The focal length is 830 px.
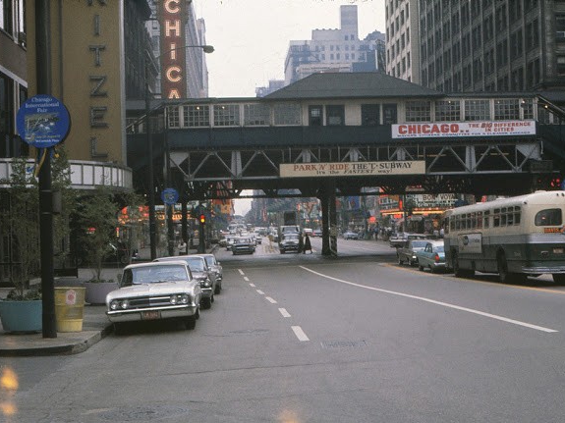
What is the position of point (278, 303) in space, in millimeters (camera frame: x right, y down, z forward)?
(-109, 2560, 22969)

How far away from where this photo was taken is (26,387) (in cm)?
1046

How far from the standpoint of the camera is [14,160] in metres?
17.2

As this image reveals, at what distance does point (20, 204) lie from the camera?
16.7 metres

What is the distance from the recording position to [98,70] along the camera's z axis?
44541 millimetres

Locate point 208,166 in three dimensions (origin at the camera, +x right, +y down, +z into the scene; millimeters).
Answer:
(-5666, -3476, 63743)

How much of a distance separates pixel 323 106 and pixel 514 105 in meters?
12.6

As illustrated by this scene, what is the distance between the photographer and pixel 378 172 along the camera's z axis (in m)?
52.9

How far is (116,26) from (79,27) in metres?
2.03

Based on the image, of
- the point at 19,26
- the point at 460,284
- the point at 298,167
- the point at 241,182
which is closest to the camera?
the point at 460,284

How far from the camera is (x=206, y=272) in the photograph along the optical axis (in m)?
23.3

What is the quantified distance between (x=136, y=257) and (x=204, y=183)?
84.4 feet

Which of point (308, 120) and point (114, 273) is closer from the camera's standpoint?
point (114, 273)

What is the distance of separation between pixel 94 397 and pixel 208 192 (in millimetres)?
68492

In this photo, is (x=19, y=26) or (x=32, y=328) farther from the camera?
(x=19, y=26)

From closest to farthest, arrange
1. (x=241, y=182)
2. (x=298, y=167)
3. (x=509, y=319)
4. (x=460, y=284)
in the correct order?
(x=509, y=319) → (x=460, y=284) → (x=298, y=167) → (x=241, y=182)

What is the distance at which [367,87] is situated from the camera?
5691cm

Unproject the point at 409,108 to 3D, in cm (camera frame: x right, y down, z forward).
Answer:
(860, -700, 5615)

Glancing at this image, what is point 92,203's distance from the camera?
951 inches

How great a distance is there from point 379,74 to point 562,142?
13.4 m

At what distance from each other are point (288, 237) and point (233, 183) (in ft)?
38.1

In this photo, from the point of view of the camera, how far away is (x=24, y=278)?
53.7 feet
